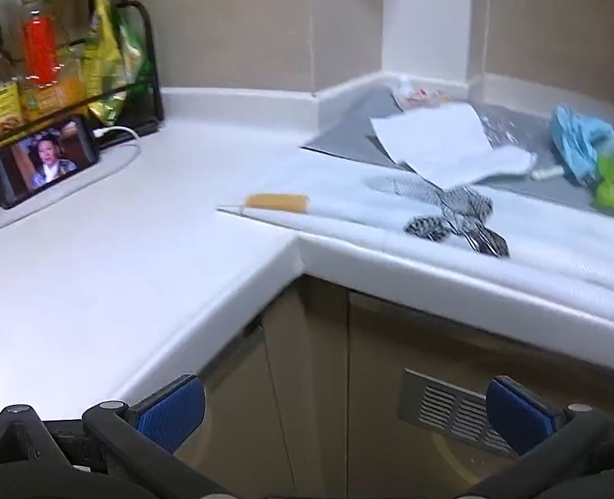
Could you figure out which of the spot at (255, 321) and the spot at (32, 82) is farther away?
=> That would be the spot at (32, 82).
How far does the camera sit from the spot at (137, 74)? I need it in m. No need to be exact.
=> Roughly 0.62 metres.
Seen from the camera, which is farther off, the spot at (13, 235) or the spot at (121, 300)?
=> I'd go with the spot at (13, 235).
The spot at (254, 102) vs the spot at (350, 198): is the first one nearer the camera?
=> no
